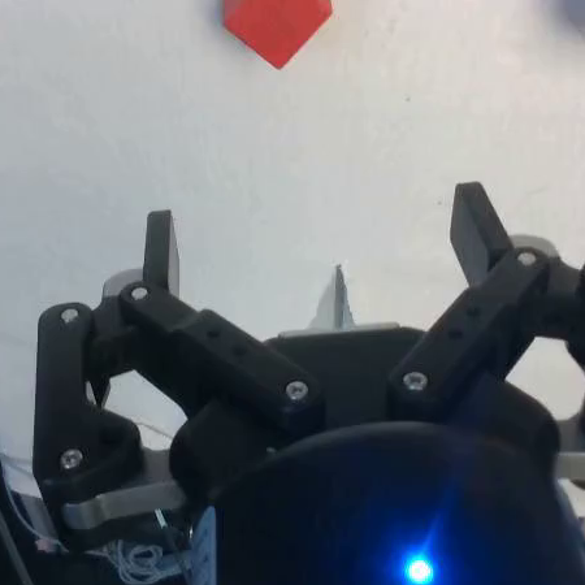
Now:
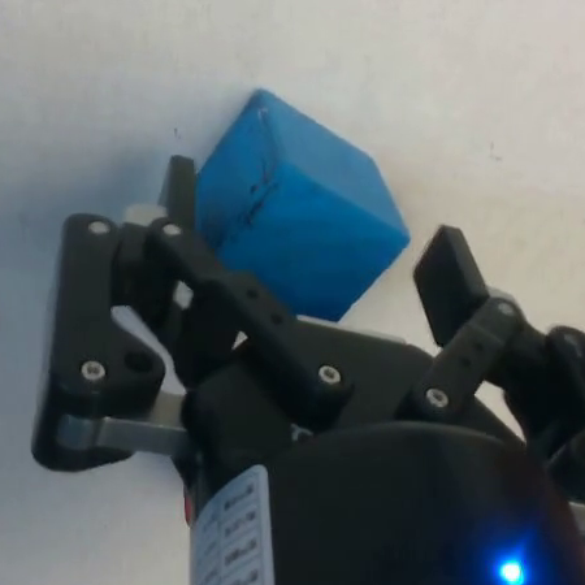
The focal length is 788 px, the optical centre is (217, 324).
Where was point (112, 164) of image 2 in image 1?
out of view
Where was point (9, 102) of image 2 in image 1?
out of view
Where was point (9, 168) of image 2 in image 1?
out of view
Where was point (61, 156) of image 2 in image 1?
out of view
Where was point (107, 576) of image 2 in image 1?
[190, 138]
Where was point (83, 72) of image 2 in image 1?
out of view
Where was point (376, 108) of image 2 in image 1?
out of view
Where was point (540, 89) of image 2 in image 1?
out of view
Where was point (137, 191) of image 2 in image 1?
out of view
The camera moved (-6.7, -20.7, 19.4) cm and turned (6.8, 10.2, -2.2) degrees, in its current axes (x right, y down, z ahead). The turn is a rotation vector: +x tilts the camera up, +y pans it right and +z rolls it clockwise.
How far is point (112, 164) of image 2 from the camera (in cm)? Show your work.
Match in image 1: out of view, so can't triangulate
Depth by eye ≈ 26.3 cm
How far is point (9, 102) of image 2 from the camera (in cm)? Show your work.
Match in image 1: out of view, so can't triangulate
Depth by eye ≈ 24.7 cm
